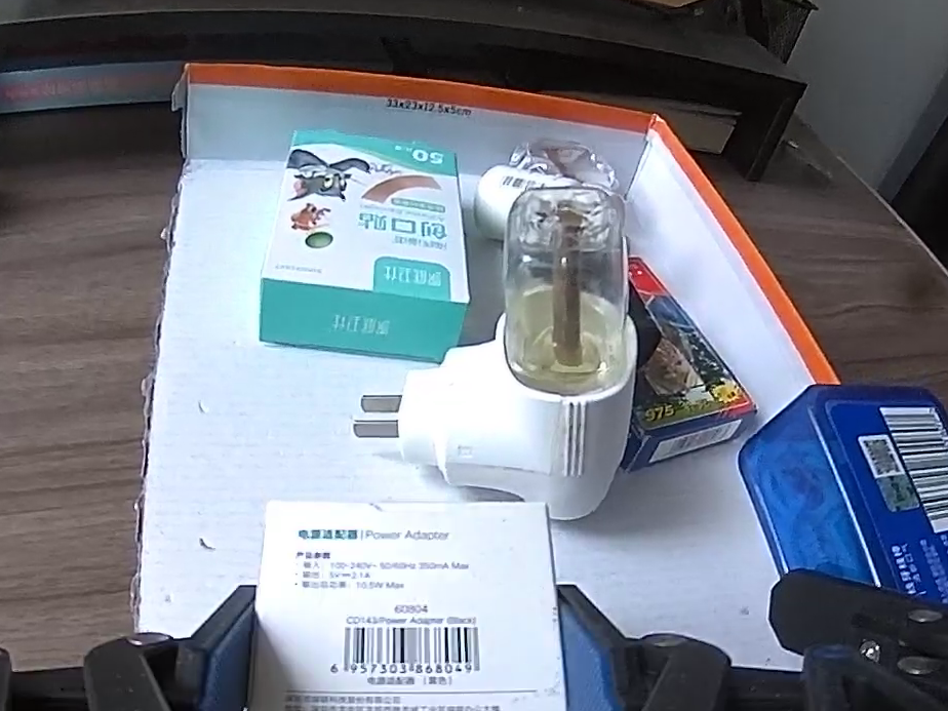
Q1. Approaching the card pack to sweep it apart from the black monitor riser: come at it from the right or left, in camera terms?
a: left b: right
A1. a

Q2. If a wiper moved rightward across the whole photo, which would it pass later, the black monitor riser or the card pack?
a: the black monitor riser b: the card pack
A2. b

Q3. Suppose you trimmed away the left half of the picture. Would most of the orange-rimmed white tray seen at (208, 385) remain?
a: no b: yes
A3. a

